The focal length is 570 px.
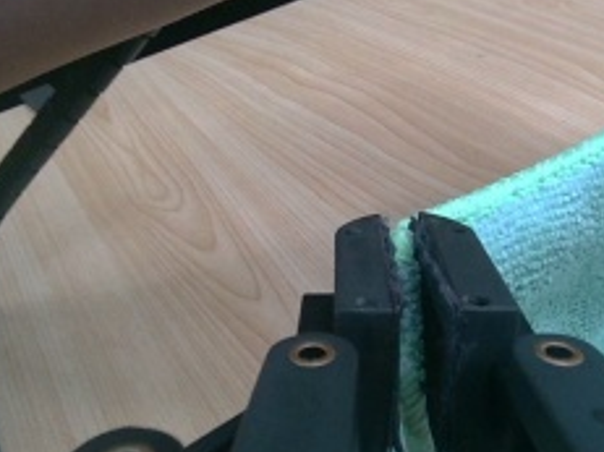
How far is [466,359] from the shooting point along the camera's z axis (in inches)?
2.85

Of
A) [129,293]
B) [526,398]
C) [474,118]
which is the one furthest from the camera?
[474,118]

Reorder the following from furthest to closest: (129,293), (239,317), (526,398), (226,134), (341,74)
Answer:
(341,74), (226,134), (129,293), (239,317), (526,398)

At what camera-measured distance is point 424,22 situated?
399 millimetres

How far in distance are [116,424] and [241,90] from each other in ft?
0.746

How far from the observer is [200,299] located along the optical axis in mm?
233

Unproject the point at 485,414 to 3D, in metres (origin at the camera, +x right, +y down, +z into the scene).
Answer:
(0.025, 0.025, 0.074)

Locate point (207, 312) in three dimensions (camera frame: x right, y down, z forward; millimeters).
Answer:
(-36, 34, 228)

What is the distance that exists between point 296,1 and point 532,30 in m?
0.194

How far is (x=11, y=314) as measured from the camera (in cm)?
24.6

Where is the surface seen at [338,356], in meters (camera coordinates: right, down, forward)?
(0.005, 0.016, 0.069)

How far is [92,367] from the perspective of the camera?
0.217 metres

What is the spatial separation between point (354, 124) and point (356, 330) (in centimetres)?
24.8

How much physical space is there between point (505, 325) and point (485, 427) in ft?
0.049

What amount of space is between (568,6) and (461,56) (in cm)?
10.2

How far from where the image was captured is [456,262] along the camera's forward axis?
3.28 inches

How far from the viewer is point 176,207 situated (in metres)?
0.282

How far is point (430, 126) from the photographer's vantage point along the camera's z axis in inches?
11.74

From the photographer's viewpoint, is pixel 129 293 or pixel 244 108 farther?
pixel 244 108

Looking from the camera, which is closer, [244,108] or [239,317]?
[239,317]

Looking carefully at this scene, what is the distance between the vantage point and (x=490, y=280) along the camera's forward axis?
0.254ft

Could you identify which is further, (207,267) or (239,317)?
(207,267)

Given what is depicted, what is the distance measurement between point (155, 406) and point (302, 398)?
0.152 m
